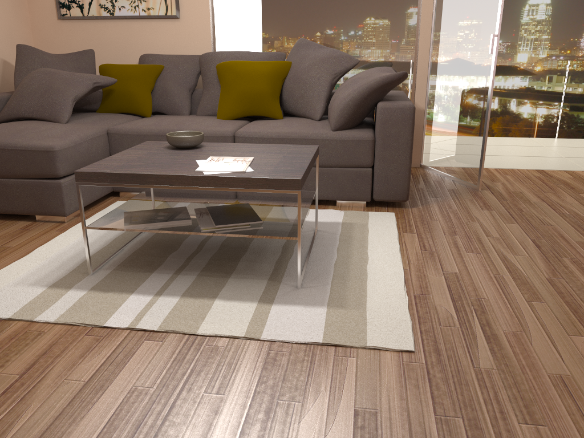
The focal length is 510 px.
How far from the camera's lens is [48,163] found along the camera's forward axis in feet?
10.8

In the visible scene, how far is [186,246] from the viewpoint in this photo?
3.02m

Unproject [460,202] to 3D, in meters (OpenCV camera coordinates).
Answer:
(1.29, -0.12, 3.87)

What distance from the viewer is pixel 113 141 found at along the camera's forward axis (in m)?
3.86

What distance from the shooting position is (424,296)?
241 cm

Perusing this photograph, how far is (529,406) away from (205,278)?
5.13ft

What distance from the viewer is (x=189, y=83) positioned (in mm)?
4580

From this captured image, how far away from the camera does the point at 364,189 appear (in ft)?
12.1

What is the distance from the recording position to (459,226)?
11.0 feet

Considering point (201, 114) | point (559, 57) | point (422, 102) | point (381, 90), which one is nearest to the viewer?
point (381, 90)

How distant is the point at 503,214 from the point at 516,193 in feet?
2.06

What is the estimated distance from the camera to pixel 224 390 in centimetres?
175

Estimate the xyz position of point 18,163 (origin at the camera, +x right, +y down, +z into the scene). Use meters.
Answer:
(-1.79, -0.36, 3.32)

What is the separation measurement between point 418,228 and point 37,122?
2.92 m

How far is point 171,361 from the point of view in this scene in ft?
6.27

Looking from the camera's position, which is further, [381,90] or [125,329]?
[381,90]

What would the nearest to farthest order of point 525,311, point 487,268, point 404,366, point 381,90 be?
1. point 404,366
2. point 525,311
3. point 487,268
4. point 381,90

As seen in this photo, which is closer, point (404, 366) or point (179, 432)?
point (179, 432)

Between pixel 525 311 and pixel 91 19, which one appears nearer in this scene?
pixel 525 311

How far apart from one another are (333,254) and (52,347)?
4.94 ft

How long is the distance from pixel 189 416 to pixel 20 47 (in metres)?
4.02

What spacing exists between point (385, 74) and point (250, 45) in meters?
1.87

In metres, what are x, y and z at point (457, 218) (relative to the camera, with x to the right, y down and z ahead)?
(1.15, 0.00, 3.51)
